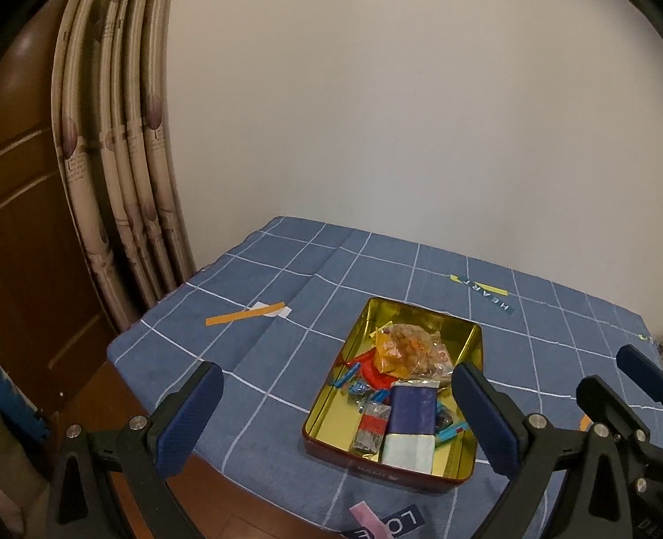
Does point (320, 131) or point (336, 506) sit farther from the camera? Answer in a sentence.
Of point (320, 131) and point (336, 506), the more distant from the viewpoint is point (320, 131).
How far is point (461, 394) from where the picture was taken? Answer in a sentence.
The distance from the camera to point (461, 394) is 90 mm.
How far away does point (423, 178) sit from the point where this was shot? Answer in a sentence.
The distance between the lens and point (423, 178) is 565 mm.
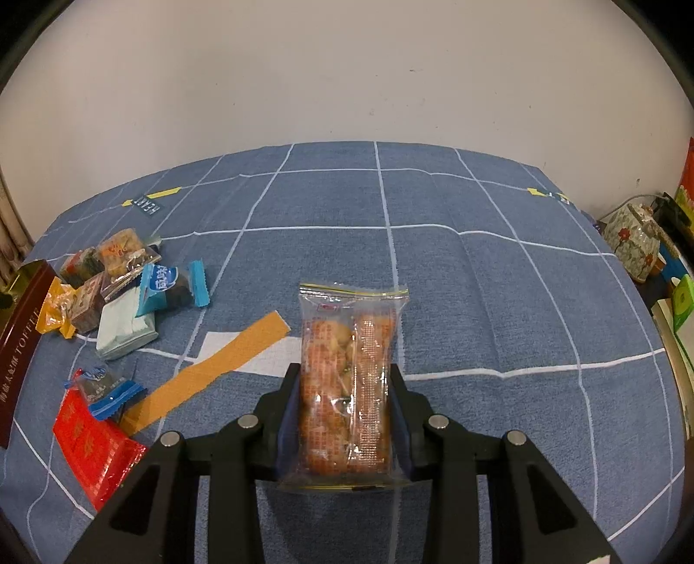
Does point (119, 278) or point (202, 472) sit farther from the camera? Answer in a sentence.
Of point (119, 278) and point (202, 472), the more distant from the viewpoint is point (119, 278).
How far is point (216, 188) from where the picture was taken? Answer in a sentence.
The distance from the camera to point (216, 188) is 287 mm.
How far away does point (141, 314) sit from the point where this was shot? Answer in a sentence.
The distance between the lens and point (141, 314) is 140 mm.
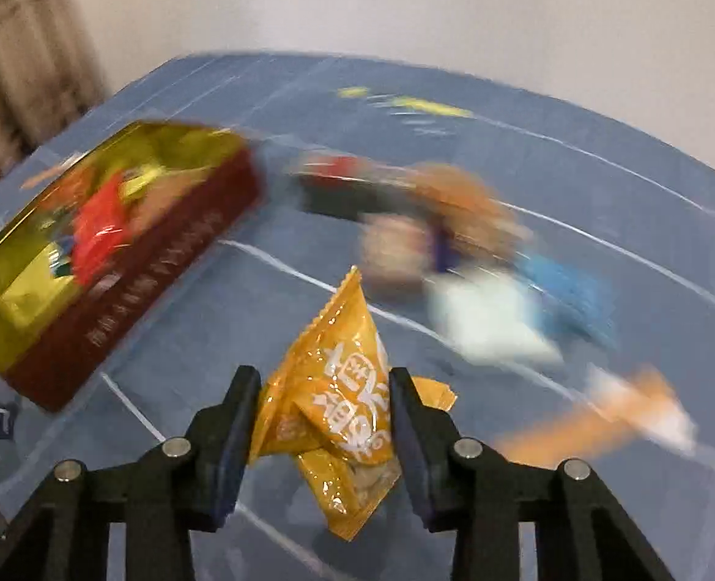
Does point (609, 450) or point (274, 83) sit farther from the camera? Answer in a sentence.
Of point (609, 450) and point (274, 83), the more distant from the viewpoint is point (274, 83).
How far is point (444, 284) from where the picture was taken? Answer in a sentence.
The distance from the camera to point (444, 284) is 197 mm.
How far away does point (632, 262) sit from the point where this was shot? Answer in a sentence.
The distance between the lens and point (632, 262) is 216 mm.
